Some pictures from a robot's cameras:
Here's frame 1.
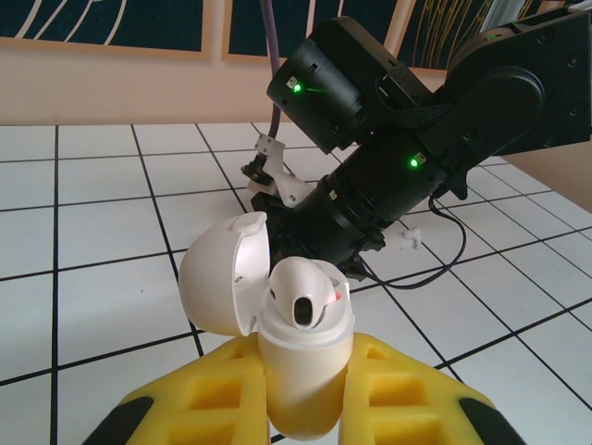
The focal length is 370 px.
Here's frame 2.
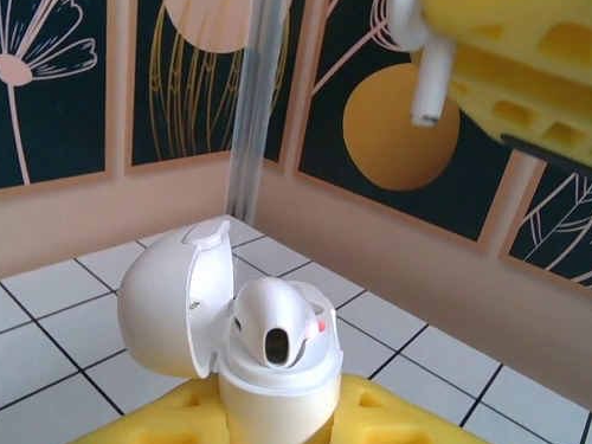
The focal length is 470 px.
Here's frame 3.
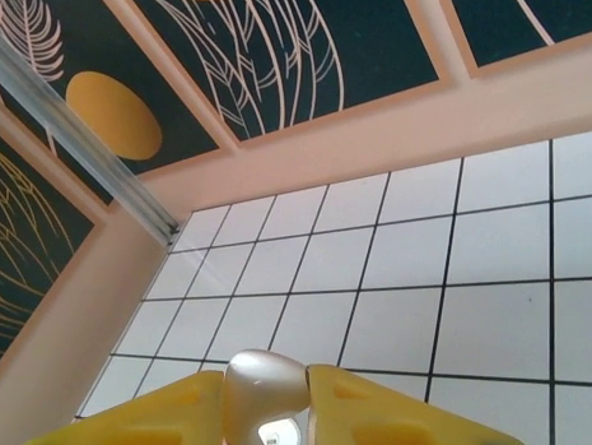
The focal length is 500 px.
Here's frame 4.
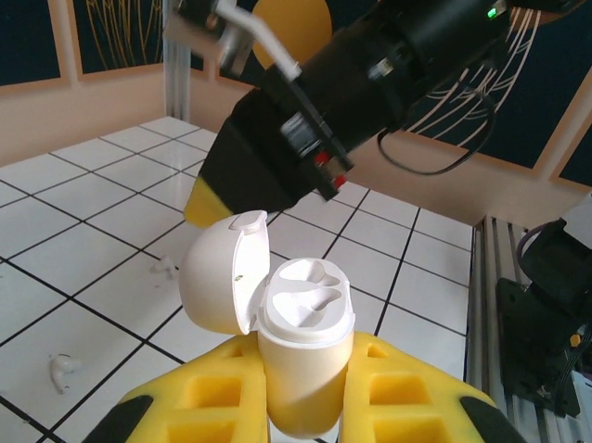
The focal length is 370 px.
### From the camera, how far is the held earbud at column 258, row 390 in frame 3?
9.1 centimetres

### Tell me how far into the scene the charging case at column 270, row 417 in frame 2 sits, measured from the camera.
6.9 centimetres

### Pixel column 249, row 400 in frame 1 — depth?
6.3 centimetres

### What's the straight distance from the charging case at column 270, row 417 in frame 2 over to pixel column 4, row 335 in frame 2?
50.7 centimetres

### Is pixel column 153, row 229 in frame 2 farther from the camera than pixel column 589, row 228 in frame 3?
Yes

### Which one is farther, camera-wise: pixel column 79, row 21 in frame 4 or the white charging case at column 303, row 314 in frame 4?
Pixel column 79, row 21 in frame 4

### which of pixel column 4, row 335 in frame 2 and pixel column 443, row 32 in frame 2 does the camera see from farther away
Pixel column 4, row 335 in frame 2

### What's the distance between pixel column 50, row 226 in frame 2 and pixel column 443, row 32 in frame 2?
61.3 centimetres

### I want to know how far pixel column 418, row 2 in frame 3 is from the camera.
53.3 centimetres

